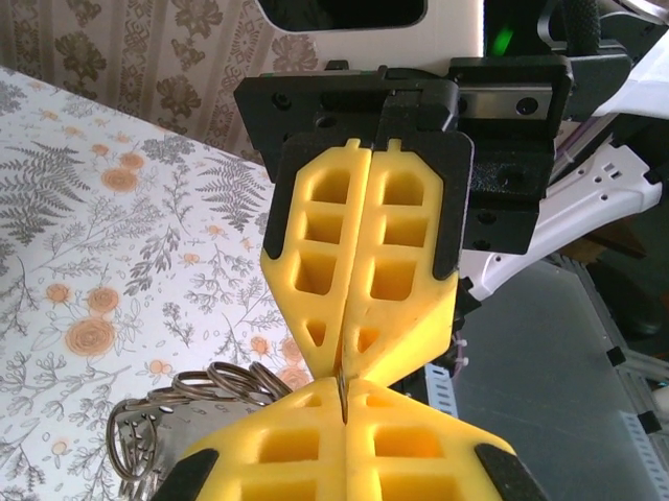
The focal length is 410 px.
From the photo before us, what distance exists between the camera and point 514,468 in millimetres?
57

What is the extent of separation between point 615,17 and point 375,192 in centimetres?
18.5

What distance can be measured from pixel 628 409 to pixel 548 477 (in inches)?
10.80

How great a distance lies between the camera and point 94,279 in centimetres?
41.2

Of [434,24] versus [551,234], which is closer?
[434,24]

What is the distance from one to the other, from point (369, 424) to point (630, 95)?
0.28 metres

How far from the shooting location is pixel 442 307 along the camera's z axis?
0.309 ft

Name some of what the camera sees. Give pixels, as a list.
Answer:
- keyring (225, 381)

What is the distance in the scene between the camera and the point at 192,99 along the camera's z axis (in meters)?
0.64

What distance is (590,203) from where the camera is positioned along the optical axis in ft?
1.27

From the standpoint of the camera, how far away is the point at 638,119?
0.37 meters

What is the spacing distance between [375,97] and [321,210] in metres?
0.04

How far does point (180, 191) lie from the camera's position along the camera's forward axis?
21.23 inches

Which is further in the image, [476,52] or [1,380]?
[1,380]

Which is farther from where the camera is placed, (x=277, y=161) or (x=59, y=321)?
(x=59, y=321)

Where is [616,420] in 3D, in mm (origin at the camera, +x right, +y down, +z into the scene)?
(440, 268, 637)

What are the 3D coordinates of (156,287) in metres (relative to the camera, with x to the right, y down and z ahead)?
(-0.196, 0.039, 0.437)

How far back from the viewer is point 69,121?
1.737 ft
